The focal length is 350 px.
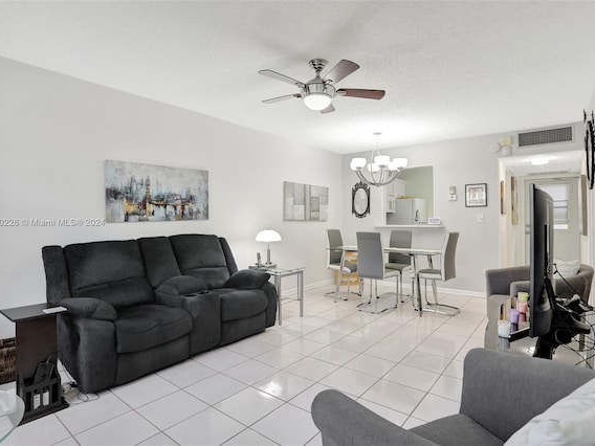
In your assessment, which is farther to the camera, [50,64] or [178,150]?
[178,150]

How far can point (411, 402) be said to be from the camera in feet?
7.55

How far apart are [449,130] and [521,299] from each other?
3536 mm

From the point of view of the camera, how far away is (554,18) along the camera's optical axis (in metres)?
2.26

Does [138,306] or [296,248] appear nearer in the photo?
[138,306]

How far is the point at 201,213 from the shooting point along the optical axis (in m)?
4.32

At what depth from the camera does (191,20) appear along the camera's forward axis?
2.33m

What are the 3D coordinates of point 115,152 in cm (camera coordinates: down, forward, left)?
(-72, 356, 184)

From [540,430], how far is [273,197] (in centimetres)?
479

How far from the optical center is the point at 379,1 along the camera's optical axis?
2099 millimetres

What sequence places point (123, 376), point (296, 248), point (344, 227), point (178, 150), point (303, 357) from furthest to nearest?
point (344, 227)
point (296, 248)
point (178, 150)
point (303, 357)
point (123, 376)

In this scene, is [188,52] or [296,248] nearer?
[188,52]

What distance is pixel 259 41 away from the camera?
257cm

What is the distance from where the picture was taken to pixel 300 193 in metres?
5.84

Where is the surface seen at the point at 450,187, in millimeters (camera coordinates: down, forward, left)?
(-575, 5595, -2512)

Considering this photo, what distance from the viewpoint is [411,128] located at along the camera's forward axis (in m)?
4.92

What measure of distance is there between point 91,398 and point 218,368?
2.95 ft

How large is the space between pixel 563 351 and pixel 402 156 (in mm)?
4961

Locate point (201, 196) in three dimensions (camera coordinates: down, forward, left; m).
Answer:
(-0.33, 4.32, 1.18)

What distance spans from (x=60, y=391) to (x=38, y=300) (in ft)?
3.60

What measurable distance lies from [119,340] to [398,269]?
3642mm

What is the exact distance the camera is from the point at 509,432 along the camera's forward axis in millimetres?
1229

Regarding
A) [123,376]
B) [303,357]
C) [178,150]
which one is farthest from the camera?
[178,150]
